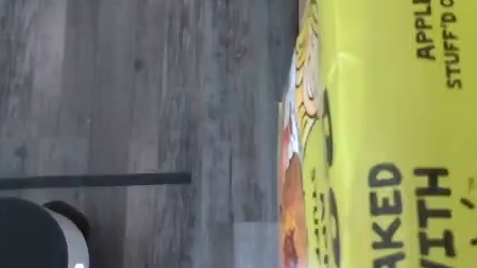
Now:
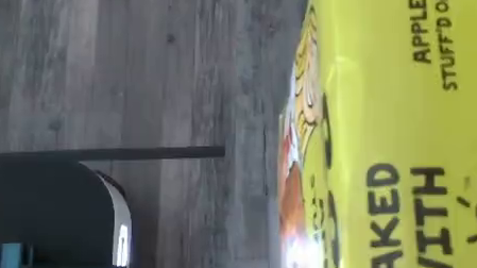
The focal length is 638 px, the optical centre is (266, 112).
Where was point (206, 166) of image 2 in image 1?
[172, 192]
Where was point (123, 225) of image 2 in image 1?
[79, 263]
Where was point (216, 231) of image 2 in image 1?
[181, 258]
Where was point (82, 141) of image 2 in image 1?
[48, 168]
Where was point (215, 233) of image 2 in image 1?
[180, 260]
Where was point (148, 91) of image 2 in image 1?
[114, 118]
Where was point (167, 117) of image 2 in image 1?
[133, 143]
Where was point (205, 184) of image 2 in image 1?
[171, 211]
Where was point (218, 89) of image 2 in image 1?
[185, 115]
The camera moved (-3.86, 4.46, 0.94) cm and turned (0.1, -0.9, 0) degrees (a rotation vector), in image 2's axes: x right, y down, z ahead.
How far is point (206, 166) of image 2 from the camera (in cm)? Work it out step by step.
In image 1: (172, 192)
Lens distortion: small
With the camera's turn undone = (172, 192) rotated by (-0.1, 0.9, 0) degrees = (182, 193)
Disparity in y = 193 - 166 = 27 px
Pixels from centre = 193 - 112 = 81 px
Depth = (focal length · move down - pixels from centre · move ahead) / disparity = (638 · 4.46 - 81 · 0.94) / 27 = (2845.48 - 76.14) / 27 = 2769.34 / 27 = 102.6 cm
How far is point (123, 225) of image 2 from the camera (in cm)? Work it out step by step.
In image 1: (79, 263)
Lens distortion: small
With the camera's turn undone = (79, 263) rotated by (-0.1, 0.9, 0) degrees = (90, 263)
Disparity in y = 263 - 225 = 38 px
Pixels from centre = 263 - 112 = 151 px
Depth = (focal length · move down - pixels from centre · move ahead) / disparity = (638 · 4.46 - 151 · 0.94) / 38 = (2845.48 - 141.94) / 38 = 2703.54 / 38 = 71.1 cm
